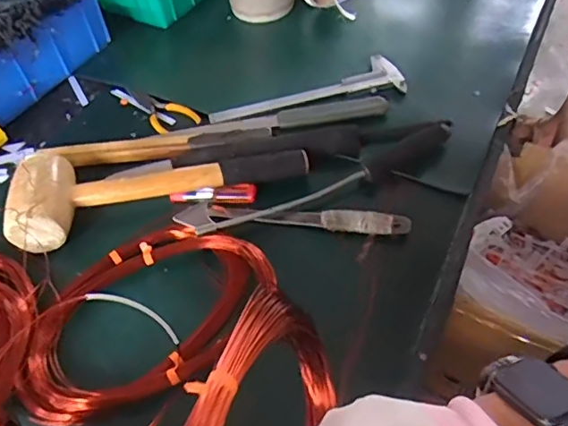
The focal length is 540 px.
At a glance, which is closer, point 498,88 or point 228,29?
point 498,88

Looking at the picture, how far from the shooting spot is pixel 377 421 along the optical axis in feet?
0.815

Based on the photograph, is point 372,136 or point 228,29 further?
point 228,29

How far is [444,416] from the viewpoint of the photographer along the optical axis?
0.278 meters

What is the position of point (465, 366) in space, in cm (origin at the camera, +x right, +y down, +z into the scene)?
(32.4, 27.4, 95.3)

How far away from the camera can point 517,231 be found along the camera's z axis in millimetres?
1182

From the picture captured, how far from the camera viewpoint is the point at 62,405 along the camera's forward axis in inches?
16.09

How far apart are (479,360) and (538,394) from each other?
0.692 metres

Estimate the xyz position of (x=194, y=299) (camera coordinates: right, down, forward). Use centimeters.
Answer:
(-8.1, 7.8, 48.4)

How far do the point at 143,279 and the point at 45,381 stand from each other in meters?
0.118

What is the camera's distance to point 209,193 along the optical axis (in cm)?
54.4

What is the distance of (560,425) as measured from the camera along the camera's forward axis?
25.9cm

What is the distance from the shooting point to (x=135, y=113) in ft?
2.152

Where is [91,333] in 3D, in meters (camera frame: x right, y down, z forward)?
(-0.161, 0.101, 0.449)

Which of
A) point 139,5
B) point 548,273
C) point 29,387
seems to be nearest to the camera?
point 29,387

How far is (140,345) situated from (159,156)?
223mm

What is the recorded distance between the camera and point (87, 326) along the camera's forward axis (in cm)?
45.2

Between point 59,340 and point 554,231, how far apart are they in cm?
104.4

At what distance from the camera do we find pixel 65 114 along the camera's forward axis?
26.60 inches

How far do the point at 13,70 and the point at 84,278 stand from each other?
0.308m

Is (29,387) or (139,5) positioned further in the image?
(139,5)

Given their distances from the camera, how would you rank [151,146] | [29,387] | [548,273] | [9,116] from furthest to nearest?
[548,273] > [9,116] > [151,146] > [29,387]

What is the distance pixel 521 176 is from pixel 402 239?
0.674 meters
